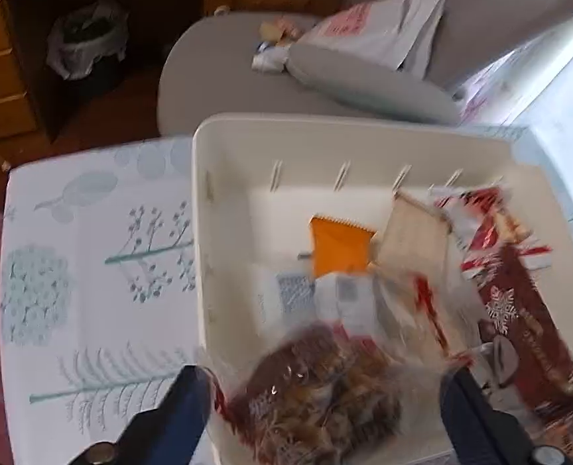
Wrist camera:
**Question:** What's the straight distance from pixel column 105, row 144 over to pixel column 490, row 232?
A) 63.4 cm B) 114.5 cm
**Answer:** B)

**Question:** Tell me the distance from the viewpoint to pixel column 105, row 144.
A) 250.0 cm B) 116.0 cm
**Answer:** B)

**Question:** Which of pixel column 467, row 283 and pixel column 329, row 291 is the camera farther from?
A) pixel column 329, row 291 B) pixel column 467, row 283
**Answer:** B)

